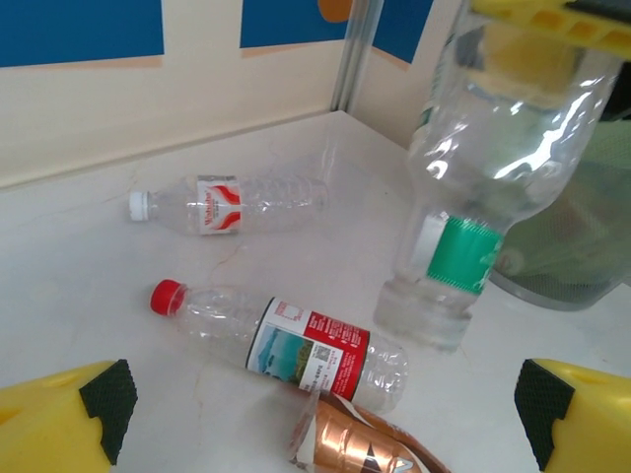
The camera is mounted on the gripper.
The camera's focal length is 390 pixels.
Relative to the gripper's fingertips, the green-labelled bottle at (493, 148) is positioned 6.6 centimeters to the right, 3.8 centimeters up and 8.0 centimeters forward.
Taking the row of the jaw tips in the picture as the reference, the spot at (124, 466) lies below it.
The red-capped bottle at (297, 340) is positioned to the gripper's left.
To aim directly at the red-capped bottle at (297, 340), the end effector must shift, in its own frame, down.
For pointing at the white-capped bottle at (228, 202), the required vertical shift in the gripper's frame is down.
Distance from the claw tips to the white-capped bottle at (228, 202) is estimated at 35.7 centimeters.
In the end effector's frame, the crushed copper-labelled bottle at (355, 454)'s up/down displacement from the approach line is 16.7 centimeters down.
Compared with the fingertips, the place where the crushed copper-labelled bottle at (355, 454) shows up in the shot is lower.
